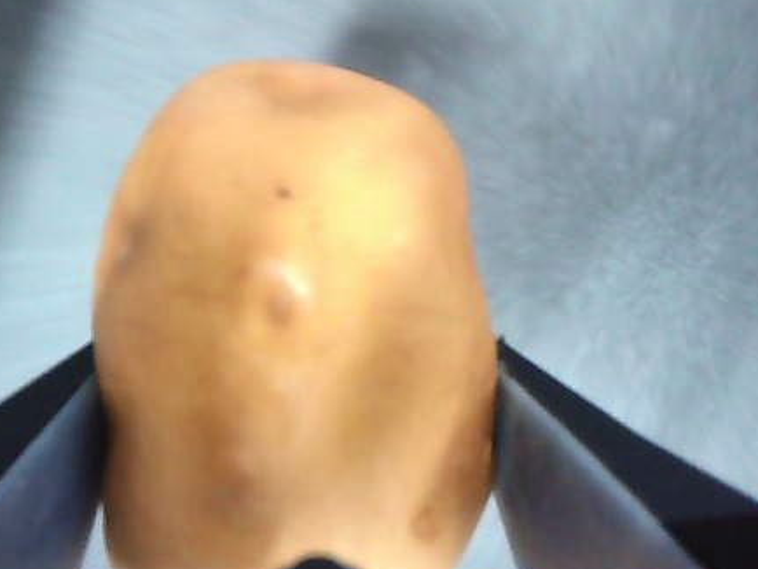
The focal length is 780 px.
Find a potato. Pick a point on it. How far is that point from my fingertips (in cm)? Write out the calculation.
Where the fingertips would meet: pixel (308, 353), depth ≈ 13.4 cm
Potato: pixel (297, 348), depth ≈ 9.0 cm
Forward = object depth − fingertip depth = 9.0 − 13.4 = -4.4 cm
Right of the fingertips ≈ -0.1 cm
Down from the fingertips ≈ -0.9 cm
Total distance = √(forward² + right² + down²) = √((-4.4)² + (-0.1)² + (-0.9)²) = 4.5 cm
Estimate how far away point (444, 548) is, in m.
0.099
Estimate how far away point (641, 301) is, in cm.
18.1
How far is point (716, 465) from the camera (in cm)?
18.1
